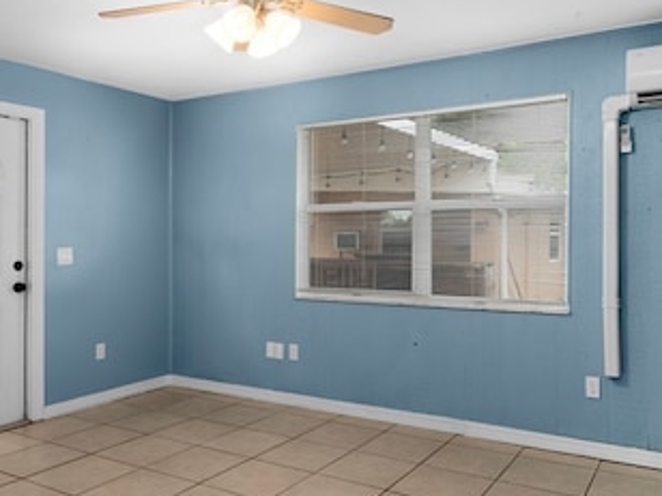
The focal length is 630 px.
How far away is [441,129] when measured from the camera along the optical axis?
13.7 feet

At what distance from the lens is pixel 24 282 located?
4.26 meters

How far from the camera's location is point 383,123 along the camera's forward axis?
442cm

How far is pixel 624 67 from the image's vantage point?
11.4ft

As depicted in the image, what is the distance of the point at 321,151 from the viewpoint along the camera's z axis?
4735mm

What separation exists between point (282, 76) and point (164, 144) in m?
1.33

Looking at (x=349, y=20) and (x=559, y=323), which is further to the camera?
(x=559, y=323)

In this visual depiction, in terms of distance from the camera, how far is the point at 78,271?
4.58 meters

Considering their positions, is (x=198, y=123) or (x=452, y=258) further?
(x=198, y=123)

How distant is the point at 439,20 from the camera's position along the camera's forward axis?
11.1 feet

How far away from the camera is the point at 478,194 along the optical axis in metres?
4.02

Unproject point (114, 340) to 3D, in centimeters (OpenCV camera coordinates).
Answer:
(-168, 71, 486)

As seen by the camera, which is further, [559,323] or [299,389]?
[299,389]

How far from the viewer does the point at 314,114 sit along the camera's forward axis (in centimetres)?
462

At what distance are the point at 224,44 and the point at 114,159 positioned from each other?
2622 millimetres

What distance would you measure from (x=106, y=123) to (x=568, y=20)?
3.32 m

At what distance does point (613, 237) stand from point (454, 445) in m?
1.55

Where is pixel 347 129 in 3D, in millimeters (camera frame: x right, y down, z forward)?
(115, -873, 4586)

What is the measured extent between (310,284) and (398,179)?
1.05 m

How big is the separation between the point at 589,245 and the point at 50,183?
3569 millimetres

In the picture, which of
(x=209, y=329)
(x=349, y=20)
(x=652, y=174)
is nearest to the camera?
(x=349, y=20)

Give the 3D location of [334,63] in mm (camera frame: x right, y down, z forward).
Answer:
(19, -1256, 4221)

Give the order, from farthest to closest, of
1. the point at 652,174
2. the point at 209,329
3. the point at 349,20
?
1. the point at 209,329
2. the point at 652,174
3. the point at 349,20
